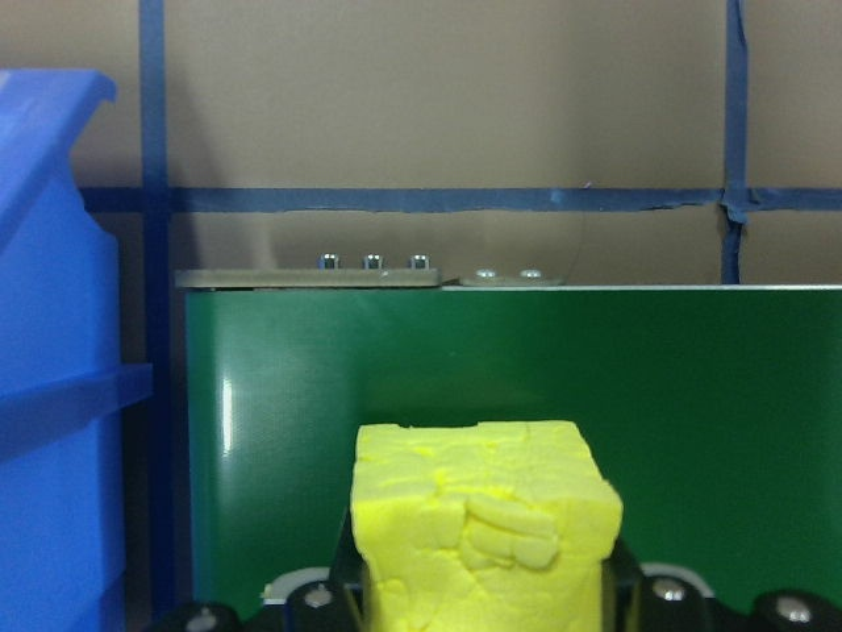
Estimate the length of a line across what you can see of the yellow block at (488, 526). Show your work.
Physical size ≈ 5.6 cm
Edge pixels: (353, 526), (619, 526)
Size in pixels = 619 - 353 = 266 px
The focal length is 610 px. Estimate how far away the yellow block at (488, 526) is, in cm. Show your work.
Depth = focal length * physical size / size in pixels = 610 * 5.6 / 266 = 12.8 cm
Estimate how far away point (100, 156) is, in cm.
24.3
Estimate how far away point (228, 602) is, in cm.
18.2
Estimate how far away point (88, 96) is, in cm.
18.6
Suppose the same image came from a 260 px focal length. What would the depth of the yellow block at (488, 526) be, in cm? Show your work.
Depth = focal length * physical size / size in pixels = 260 * 5.6 / 266 = 5.5 cm
